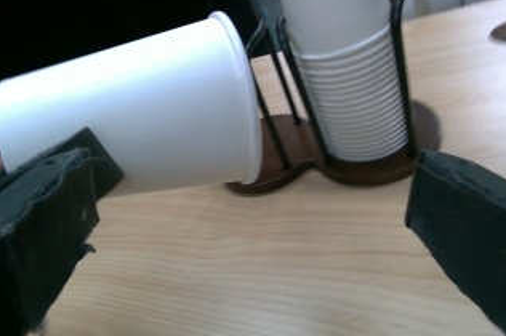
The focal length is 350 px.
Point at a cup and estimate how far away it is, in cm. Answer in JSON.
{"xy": [132, 120], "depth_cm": 12.5}
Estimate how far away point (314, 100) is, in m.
0.265
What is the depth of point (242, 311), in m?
0.241
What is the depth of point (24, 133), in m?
0.126
